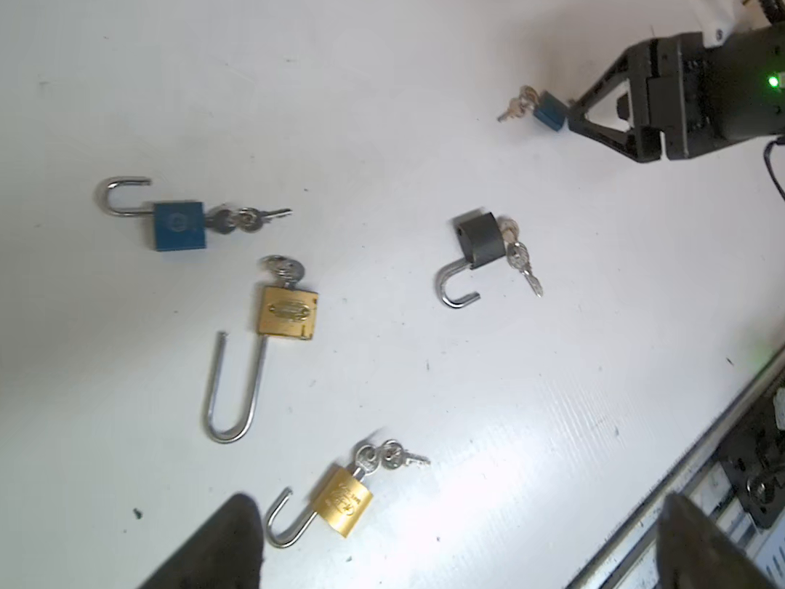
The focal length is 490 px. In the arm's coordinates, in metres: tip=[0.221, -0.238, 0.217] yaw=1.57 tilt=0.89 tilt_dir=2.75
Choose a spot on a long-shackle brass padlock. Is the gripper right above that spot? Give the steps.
Long-shackle brass padlock: at (286, 316)
Spot straight below the gripper: (298, 461)
Error right in the image: about -0.016 m
Error up in the image: about 0.071 m
Image right, in the arm's axes = (cos(yaw), sin(yaw)) = (cos(1.57), sin(1.57)) = (0.001, 1.000)
Image up, in the arm's axes = (-sin(yaw), cos(yaw)) = (-1.000, 0.001)
Move = error right * image right + error up * image up = -0.016 * (0.001, 1.000) + 0.071 * (-1.000, 0.001) = (-0.071, -0.016) m
Goal = tip + move = (0.221, -0.238) + (-0.071, -0.016) = (0.150, -0.254) m
Distance to move = sqrt((-0.071)^2 + (-0.016)^2) = 0.073 m
Lined up (within 0.02 m)? 0.073 >= 0.02, so no
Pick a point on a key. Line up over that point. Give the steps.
Key: at (393, 453)
Spot straight below the gripper: (298, 461)
Error right in the image: about 0.054 m
Error up in the image: about 0.003 m
Image right, in the arm's axes = (cos(yaw), sin(yaw)) = (cos(1.57), sin(1.57)) = (0.001, 1.000)
Image up, in the arm's axes = (-sin(yaw), cos(yaw)) = (-1.000, 0.001)
Move = error right * image right + error up * image up = 0.054 * (0.001, 1.000) + 0.003 * (-1.000, 0.001) = (-0.003, 0.054) m
Goal = tip + move = (0.221, -0.238) + (-0.003, 0.054) = (0.218, -0.184) m
Distance to move = sqrt((-0.003)^2 + 0.054^2) = 0.054 m
Lined up to begin with (within 0.02 m)? 0.054 >= 0.02, so no
